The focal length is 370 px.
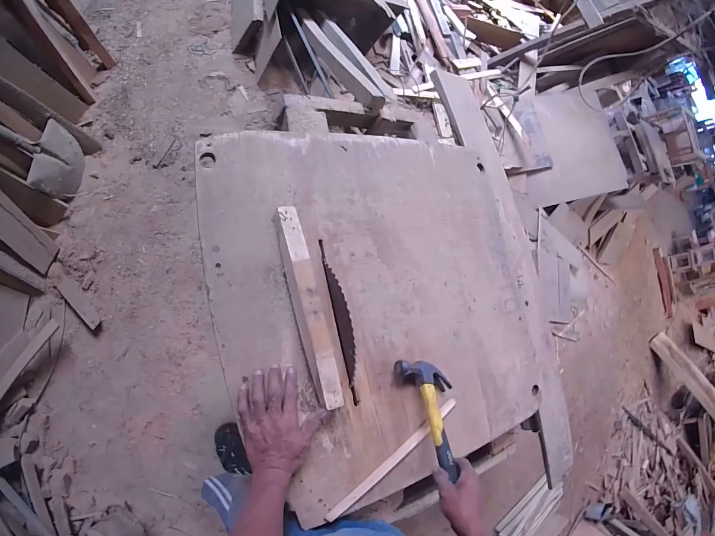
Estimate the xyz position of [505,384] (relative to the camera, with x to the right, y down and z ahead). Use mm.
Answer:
(354, 280, 797)

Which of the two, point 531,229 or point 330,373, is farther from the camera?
point 531,229

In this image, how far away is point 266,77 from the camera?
1457mm

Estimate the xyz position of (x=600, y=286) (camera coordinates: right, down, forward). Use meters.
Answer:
(2.112, 0.137, 2.674)

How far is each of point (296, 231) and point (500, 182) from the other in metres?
0.828

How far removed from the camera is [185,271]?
4.197ft

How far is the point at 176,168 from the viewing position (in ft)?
4.142

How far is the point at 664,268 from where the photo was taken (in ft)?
11.854

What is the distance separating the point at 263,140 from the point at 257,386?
17.68 inches

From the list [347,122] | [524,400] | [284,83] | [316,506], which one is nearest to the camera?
[316,506]

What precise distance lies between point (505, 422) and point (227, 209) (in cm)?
78.0

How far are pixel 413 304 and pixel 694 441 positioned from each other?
15.585ft

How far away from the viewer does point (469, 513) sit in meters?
0.461

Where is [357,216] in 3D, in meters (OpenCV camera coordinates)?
(-0.001, -0.104, 0.728)

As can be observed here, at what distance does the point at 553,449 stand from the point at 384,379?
75.0cm

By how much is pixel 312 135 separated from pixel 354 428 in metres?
0.585

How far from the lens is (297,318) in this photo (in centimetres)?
60.6

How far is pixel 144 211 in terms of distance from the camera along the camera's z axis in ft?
3.895

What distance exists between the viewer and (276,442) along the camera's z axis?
0.515 metres

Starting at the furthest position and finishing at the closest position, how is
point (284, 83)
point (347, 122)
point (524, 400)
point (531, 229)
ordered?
point (531, 229) > point (284, 83) > point (347, 122) > point (524, 400)

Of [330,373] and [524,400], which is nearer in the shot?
[330,373]

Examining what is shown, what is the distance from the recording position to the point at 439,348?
746 mm
